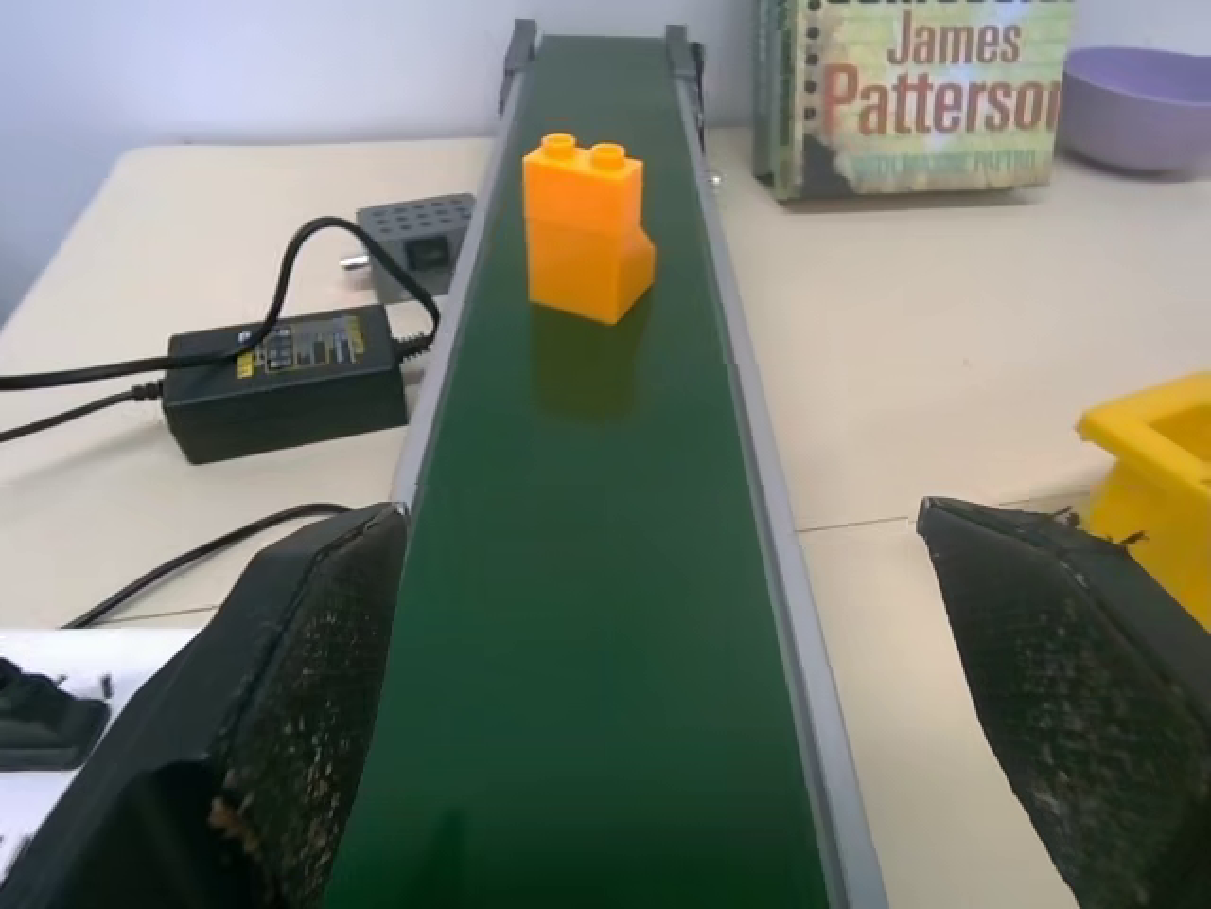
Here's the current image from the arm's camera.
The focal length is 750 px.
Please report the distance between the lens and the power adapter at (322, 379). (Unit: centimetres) 28.7
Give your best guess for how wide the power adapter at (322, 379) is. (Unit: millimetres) 48
